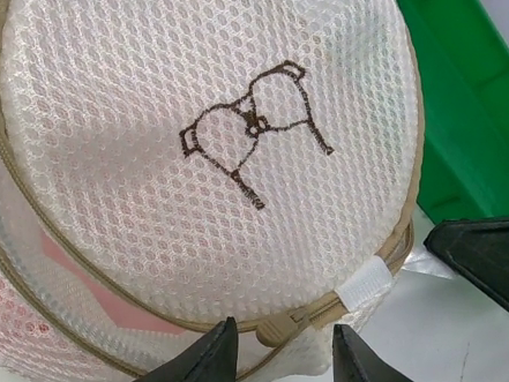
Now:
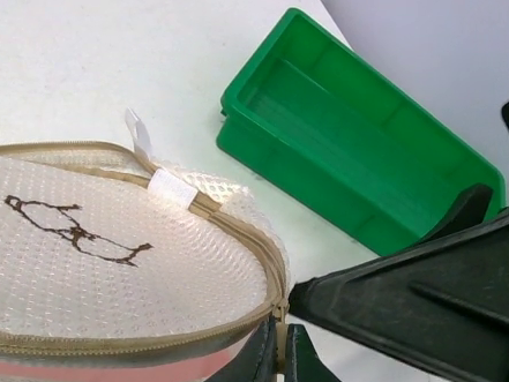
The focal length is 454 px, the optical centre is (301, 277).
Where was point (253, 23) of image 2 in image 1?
out of view
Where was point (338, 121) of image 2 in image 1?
[433, 71]
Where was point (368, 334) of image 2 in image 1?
moved
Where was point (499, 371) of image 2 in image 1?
moved
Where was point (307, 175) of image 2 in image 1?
hidden
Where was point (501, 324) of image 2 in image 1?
moved
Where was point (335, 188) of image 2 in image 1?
[428, 160]
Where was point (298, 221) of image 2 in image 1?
hidden
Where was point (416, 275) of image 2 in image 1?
moved
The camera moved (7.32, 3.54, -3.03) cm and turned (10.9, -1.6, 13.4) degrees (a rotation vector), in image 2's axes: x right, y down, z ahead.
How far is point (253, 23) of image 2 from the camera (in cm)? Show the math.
Same point in image 1: out of view, so can't triangulate
Depth ≈ 59.9 cm
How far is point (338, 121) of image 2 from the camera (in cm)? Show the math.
Same point in image 1: (433, 71)
Lens distortion: small
With the camera's turn undone = (433, 71) rotated by (-10.9, 1.6, -13.4) degrees = (398, 142)
Parallax in x = 398 - 338 = 60 px
Pixels from centre = 398 - 301 = 97 px
Depth = (focal length · move right - pixels from centre · move ahead) / parallax = (454 · 7.32 - 97 · (-3.03)) / 60 = (3323.28 - (-293.91)) / 60 = 3617.19 / 60 = 60.3 cm
